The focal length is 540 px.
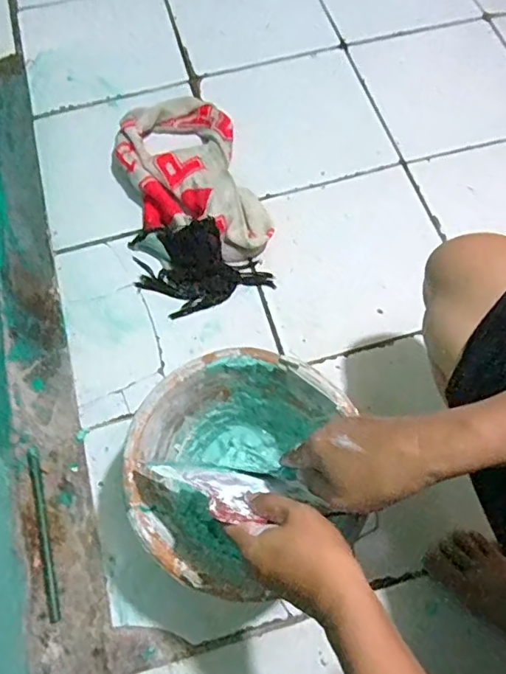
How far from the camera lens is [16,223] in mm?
900

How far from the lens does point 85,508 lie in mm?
709

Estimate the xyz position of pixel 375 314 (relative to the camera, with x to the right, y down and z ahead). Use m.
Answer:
(0.182, -0.033, 0.803)

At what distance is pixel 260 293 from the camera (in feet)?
2.672

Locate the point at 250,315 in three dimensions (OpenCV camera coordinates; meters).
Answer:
(-0.004, -0.031, 0.807)

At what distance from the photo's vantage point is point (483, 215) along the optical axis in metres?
0.866

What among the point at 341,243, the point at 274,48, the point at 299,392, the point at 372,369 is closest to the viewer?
the point at 299,392

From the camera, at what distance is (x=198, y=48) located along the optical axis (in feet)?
3.451

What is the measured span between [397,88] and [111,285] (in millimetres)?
622

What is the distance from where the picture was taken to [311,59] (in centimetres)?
104.4

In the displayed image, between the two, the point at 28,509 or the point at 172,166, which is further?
the point at 172,166

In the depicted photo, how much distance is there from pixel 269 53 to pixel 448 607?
3.225 ft

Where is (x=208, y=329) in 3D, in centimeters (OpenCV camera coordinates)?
(-6.7, -1.2, 80.8)

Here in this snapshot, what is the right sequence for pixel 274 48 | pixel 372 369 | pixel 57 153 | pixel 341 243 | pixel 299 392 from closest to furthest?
pixel 299 392 → pixel 372 369 → pixel 341 243 → pixel 57 153 → pixel 274 48

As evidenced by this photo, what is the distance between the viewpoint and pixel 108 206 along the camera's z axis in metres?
0.911

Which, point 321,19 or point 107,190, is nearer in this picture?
point 107,190

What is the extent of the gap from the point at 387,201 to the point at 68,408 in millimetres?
584

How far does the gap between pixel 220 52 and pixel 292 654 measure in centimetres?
100.8

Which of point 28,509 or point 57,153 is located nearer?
point 28,509

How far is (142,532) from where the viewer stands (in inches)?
20.85

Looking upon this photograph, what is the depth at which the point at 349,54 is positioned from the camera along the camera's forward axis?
1.037 m

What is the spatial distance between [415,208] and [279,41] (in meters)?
0.466

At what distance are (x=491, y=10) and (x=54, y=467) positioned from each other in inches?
45.24
